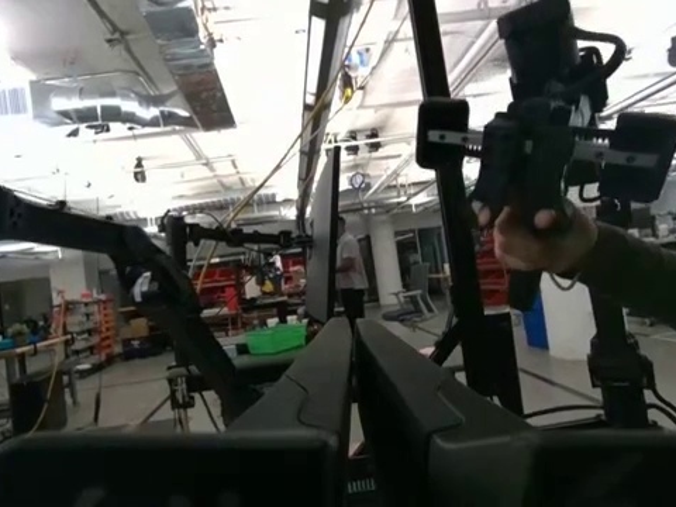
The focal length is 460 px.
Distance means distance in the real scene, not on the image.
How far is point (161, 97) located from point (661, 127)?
385.0cm

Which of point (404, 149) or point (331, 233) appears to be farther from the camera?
point (404, 149)

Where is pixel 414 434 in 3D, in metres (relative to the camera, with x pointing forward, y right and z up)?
(0.063, 0.010, -0.025)

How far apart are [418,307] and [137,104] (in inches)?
137.11

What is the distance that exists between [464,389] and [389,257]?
207.26 inches

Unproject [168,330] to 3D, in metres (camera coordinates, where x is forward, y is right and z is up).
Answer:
(0.607, -0.232, -0.104)

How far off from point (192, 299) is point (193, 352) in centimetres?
8.1

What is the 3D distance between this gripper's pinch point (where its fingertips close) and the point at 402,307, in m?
5.183

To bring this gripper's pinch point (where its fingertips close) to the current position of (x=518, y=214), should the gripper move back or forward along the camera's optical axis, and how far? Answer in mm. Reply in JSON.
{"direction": "forward", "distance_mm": 255}

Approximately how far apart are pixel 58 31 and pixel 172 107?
92.8 centimetres

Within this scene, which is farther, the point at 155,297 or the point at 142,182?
the point at 142,182

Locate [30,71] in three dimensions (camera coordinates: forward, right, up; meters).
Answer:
(3.213, -2.271, 1.347)

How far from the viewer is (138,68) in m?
3.383

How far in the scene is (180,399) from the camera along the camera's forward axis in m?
1.165

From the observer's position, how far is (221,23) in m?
2.988

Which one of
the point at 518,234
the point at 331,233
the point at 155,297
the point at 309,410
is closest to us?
the point at 309,410

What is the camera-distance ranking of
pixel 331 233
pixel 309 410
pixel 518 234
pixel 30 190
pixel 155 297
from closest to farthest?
pixel 309 410, pixel 518 234, pixel 155 297, pixel 331 233, pixel 30 190

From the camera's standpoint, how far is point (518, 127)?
0.337m

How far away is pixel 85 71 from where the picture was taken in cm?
333.5

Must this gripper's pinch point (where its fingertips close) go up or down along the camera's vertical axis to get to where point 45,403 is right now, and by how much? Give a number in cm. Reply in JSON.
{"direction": "down", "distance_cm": 121.5}

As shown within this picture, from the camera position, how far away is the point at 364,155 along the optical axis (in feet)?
17.628

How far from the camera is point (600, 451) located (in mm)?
36

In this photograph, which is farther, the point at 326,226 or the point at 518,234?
the point at 326,226

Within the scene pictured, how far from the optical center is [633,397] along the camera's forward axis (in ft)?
2.507

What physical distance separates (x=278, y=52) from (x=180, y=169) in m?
2.265

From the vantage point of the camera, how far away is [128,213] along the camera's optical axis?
5.169 metres

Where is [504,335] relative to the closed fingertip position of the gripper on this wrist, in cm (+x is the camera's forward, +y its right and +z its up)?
(66.8, 27.4, -11.8)
